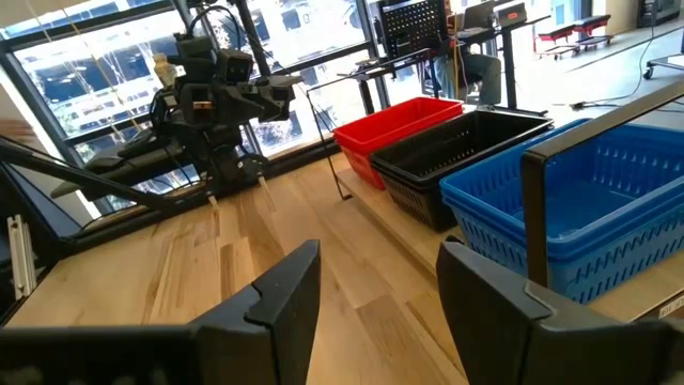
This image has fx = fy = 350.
Q: How far past the fingertips, in the pointing direction, is the blue basket at 616,176?
A: 199 millimeters
Q: How far past the fingertips, in the pointing direction, is the black basket at 462,139?
A: 329 millimeters
Q: distance left right from fingers to the black basket at 462,139?
A: Right 129 millimeters
Q: what sideways move puts the gripper in line with the blue basket at 616,176?
A: Right 229 millimeters
